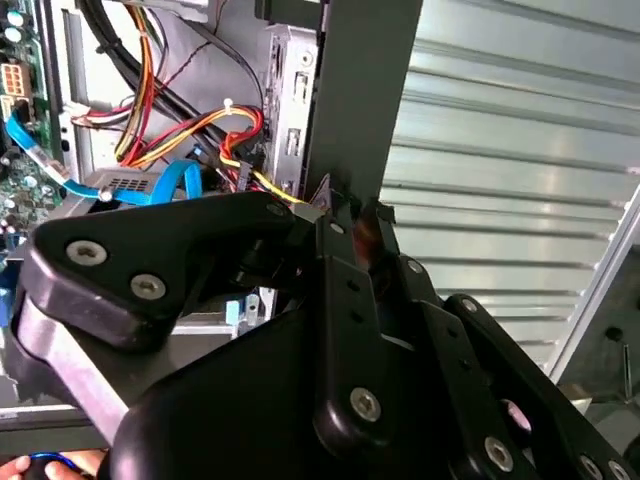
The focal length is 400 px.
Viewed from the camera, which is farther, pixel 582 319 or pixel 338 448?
pixel 582 319

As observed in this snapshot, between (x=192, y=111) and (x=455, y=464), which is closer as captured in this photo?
(x=455, y=464)

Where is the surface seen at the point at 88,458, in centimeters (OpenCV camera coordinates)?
(-23.0, 22.0, 39.1)

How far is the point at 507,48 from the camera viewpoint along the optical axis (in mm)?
341

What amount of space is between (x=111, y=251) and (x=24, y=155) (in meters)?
0.276

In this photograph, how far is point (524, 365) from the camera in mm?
103

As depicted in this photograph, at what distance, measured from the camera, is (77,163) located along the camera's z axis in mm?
298

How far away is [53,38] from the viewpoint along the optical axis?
261mm

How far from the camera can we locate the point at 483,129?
37.0cm

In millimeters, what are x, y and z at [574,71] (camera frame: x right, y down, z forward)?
(238, -155, 364)

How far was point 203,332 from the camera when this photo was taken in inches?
8.46

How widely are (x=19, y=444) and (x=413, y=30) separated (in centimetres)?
26.5

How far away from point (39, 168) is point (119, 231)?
26.9 centimetres

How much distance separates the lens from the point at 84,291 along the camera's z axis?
0.064 m

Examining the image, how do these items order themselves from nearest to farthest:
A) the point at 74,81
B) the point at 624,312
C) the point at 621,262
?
the point at 74,81 → the point at 621,262 → the point at 624,312

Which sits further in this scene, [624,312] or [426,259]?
[624,312]

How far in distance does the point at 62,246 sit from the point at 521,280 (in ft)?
1.623

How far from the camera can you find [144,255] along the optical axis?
76mm

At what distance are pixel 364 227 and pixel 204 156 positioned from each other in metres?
0.196

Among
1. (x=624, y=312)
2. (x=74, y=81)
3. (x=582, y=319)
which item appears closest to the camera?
(x=74, y=81)

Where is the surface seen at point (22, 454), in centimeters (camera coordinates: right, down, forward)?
(-15.0, 11.0, 19.9)

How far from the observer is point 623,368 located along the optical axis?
2.087m
